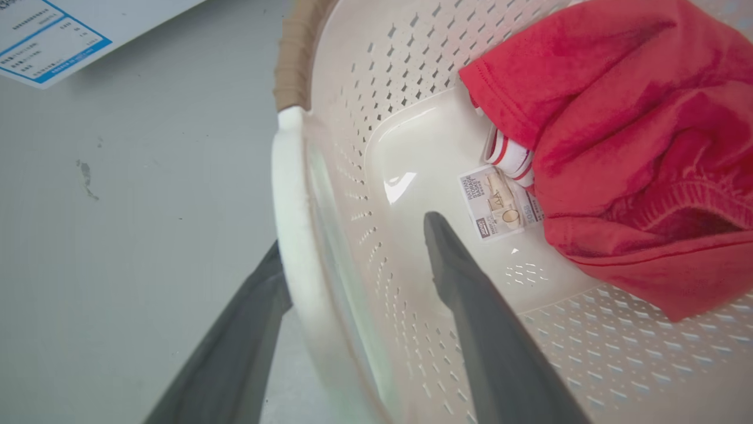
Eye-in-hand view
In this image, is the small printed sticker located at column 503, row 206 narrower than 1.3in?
Nope.

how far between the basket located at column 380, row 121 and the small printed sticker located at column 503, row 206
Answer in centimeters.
That's roughly 13.4cm.

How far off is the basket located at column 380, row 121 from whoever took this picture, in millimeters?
239mm or so.

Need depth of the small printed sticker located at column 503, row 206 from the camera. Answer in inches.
Its depth is about 10.2in.

